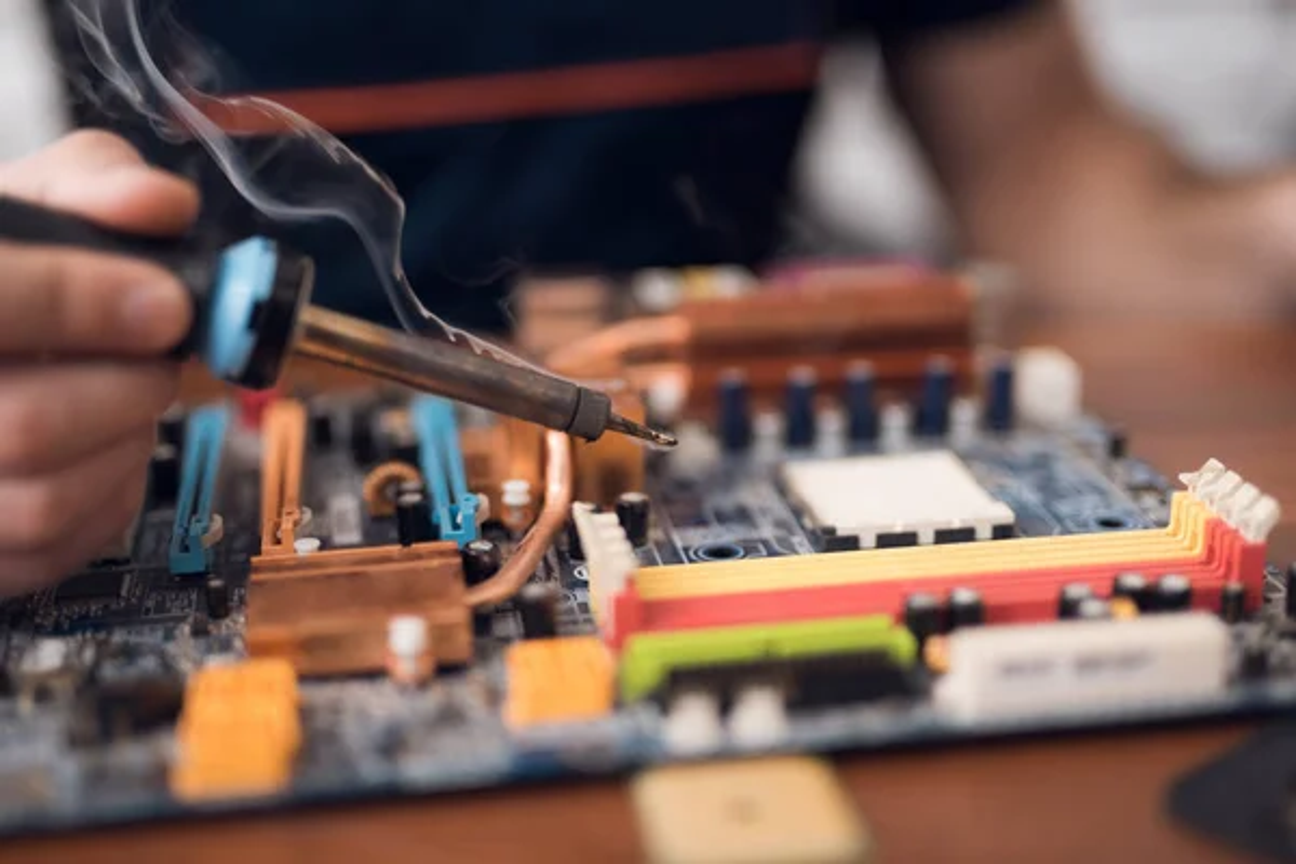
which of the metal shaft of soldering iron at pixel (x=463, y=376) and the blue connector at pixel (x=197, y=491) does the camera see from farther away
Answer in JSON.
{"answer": "blue connector"}

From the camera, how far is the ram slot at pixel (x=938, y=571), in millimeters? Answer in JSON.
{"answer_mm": 435}

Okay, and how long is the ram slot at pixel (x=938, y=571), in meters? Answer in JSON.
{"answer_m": 0.135}

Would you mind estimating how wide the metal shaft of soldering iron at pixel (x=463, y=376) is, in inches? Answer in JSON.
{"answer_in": 0.4}

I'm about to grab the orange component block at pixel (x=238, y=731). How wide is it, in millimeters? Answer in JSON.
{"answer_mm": 22}

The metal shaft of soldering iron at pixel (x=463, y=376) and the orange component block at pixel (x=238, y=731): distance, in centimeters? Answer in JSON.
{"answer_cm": 9.0}

